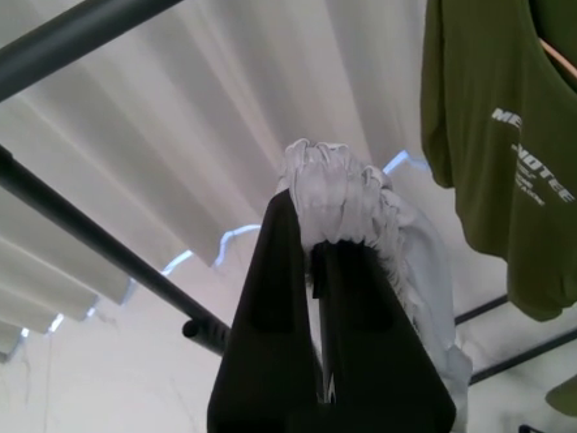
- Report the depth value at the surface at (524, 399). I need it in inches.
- 40.6 inches
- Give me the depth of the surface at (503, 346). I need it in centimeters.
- 109.7 centimeters
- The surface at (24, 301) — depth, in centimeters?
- 141.5 centimeters
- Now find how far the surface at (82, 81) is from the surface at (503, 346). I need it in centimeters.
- 120.2 centimeters
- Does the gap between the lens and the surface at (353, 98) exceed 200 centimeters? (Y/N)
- N
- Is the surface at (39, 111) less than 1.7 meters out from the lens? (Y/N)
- Y
